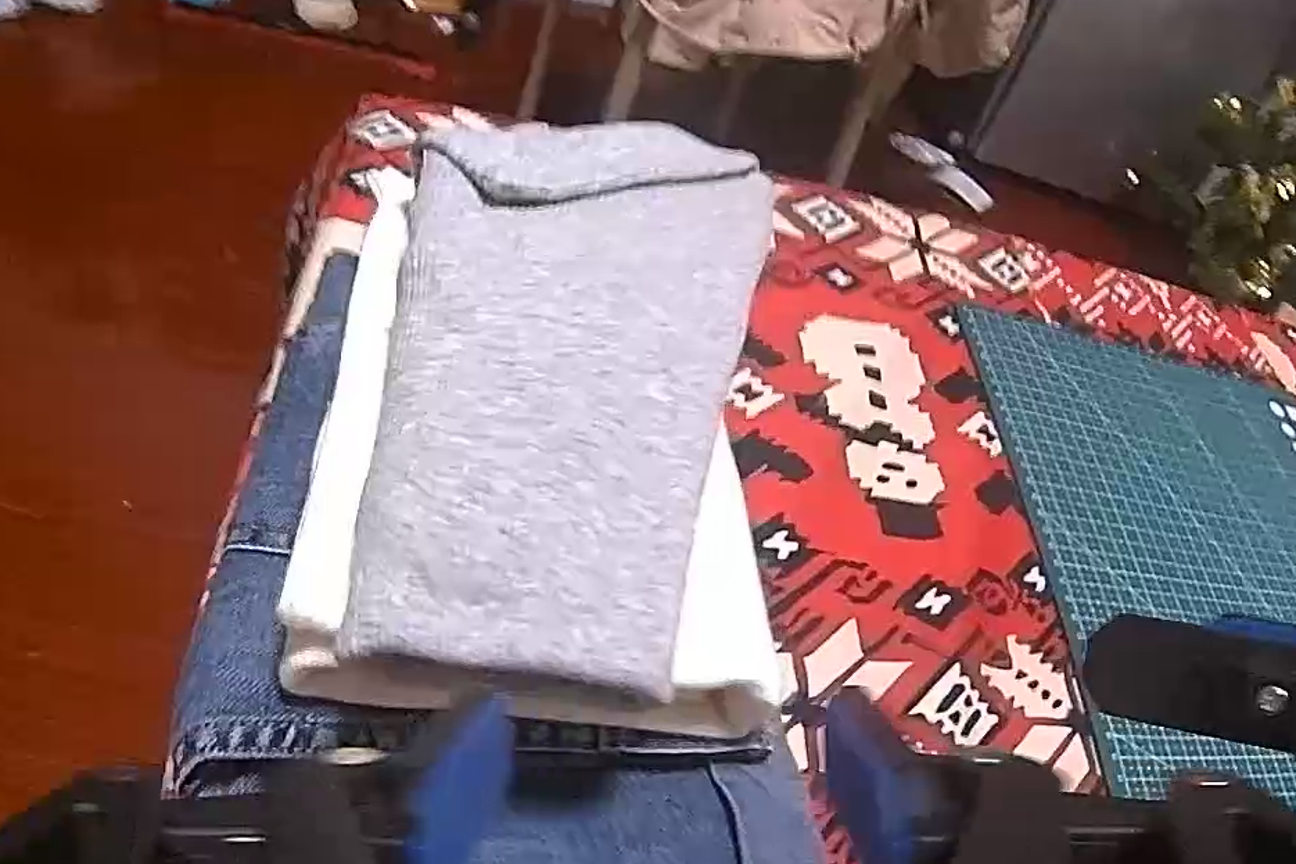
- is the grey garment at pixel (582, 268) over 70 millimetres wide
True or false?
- true
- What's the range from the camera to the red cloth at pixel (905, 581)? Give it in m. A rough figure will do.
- It's about 0.42 metres away.
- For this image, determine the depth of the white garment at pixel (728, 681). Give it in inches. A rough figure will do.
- Estimated at 11 inches.
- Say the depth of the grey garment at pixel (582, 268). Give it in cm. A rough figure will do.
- It's roughly 32 centimetres from the lens.
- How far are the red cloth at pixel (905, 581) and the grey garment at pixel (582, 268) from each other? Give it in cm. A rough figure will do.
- My estimate is 19 centimetres.
